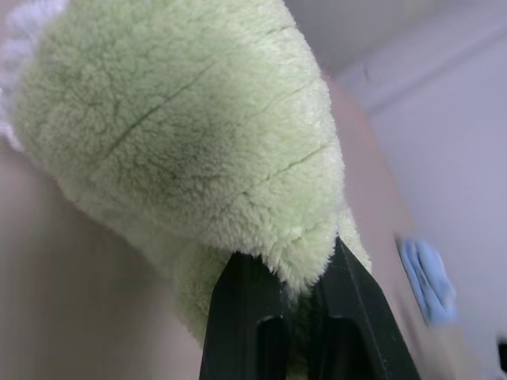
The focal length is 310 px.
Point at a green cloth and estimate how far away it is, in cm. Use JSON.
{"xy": [177, 118], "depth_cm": 6.2}
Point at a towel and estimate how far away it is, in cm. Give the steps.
Location: (430, 283)
Endpoints: (415, 240), (446, 323)
Span in pixels = sqrt((446 - 415)**2 + (323 - 240)**2) = 89 px
True span ~ 15.0 cm
Distance from the camera = focal length * true span / span in pixels = 310 * 15.0 / 89 = 52.2 cm
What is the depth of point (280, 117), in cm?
6.4
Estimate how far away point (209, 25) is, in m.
0.062
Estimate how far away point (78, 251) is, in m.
0.163
